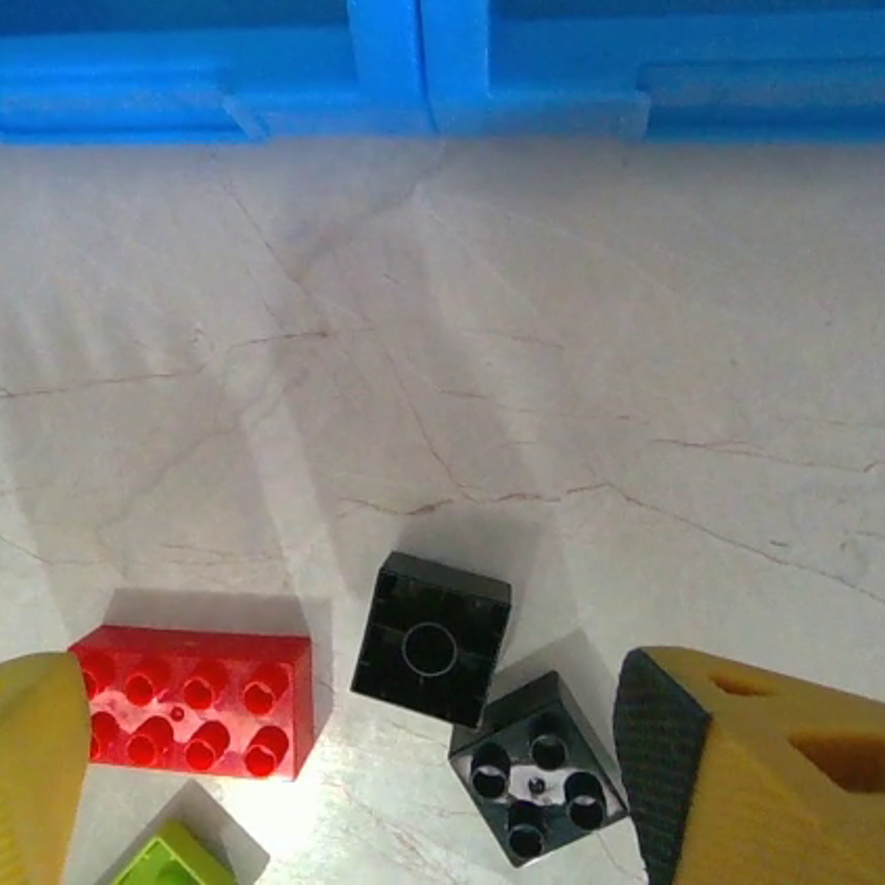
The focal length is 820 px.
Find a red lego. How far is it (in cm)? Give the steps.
Position in the image: (185, 701)
Opposite edges: (187, 774), (196, 632)
Size in pixels = √((196 − 187)² + (774 − 632)²) = 142 px
Actual size ≈ 3.5 cm
Distance from the camera = focal length × actual size / size in pixels = 820 × 3.5 / 142 = 20.2 cm
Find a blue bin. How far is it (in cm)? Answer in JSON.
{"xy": [699, 21], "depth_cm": 14.7}
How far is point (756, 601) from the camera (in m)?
0.20
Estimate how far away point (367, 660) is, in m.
0.20
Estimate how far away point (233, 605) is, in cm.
22.9
